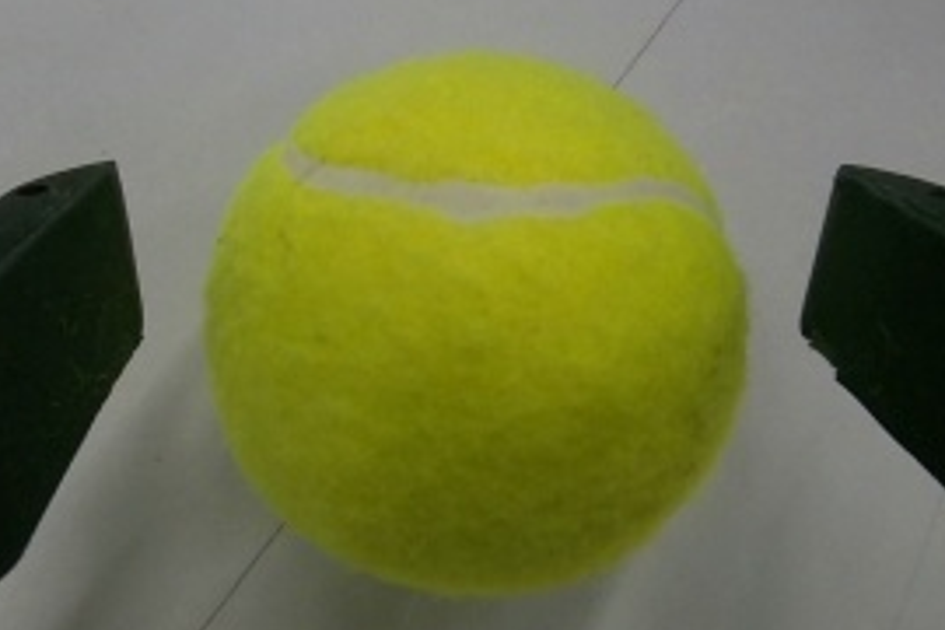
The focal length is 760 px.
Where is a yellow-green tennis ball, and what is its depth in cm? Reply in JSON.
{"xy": [477, 320], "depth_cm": 7.0}
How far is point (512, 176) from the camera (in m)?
0.07
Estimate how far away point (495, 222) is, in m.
0.07
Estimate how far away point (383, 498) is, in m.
0.07
